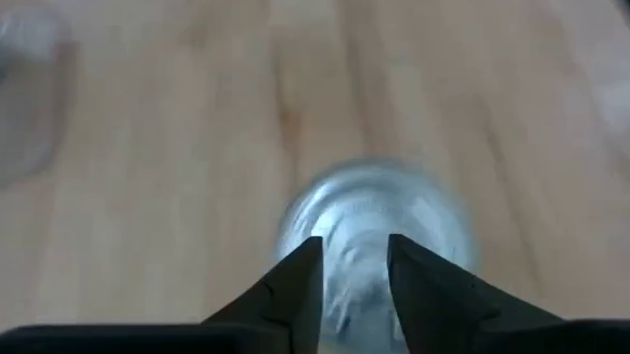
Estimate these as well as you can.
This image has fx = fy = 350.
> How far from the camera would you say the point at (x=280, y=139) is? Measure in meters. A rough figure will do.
About 0.21 meters
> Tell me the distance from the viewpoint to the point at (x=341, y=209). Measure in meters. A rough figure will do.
About 0.19 meters
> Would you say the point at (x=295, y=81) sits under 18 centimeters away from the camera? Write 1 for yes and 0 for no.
0
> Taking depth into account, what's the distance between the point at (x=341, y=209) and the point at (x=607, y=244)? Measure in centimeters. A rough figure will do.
About 13 centimeters
